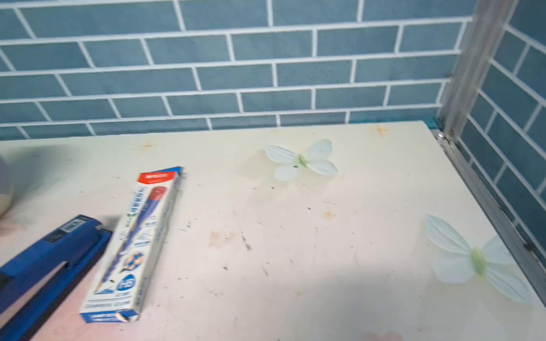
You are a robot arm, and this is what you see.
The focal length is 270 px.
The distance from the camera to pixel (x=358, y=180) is 36 cm.
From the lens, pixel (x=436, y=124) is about 47 cm away.
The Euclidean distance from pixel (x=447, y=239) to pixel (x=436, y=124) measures 26 cm.
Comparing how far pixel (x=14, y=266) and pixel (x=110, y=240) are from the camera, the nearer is pixel (x=14, y=266).
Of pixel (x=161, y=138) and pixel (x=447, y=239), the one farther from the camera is pixel (x=161, y=138).
